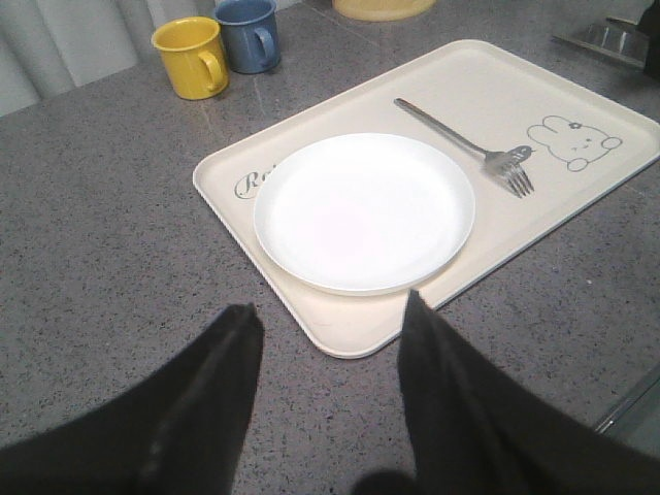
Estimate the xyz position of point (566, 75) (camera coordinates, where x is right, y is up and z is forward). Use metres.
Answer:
(0.255, 0.161, 0.551)

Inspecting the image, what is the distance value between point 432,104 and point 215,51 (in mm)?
245

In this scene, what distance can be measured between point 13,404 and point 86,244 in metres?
0.14

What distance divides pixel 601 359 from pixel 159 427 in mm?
334

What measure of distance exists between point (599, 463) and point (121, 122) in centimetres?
60.3

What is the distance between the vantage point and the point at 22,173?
53.3cm

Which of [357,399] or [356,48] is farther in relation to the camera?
[356,48]

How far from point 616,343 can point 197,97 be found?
19.10 inches

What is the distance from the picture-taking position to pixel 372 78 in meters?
0.59

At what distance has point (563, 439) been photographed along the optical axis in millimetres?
69

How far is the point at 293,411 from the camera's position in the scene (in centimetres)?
32.7

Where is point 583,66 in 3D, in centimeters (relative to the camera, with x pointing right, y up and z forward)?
(27.7, 17.3, 56.0)

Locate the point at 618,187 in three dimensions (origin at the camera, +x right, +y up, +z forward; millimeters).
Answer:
(243, 32, 431)

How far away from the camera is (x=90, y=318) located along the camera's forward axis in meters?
0.40

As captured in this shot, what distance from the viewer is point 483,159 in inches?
18.57

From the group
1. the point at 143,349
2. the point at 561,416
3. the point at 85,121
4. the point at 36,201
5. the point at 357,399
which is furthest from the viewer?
the point at 85,121

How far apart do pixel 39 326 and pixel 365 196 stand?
0.28 metres

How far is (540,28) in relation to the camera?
62.5 cm

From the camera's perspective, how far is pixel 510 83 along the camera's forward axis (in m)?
0.55

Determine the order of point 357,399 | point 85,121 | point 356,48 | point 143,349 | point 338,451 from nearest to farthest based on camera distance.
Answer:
point 338,451, point 357,399, point 143,349, point 85,121, point 356,48

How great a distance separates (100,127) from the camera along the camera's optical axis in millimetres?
577

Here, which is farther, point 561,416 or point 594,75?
point 594,75

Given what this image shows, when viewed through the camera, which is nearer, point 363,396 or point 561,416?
point 561,416
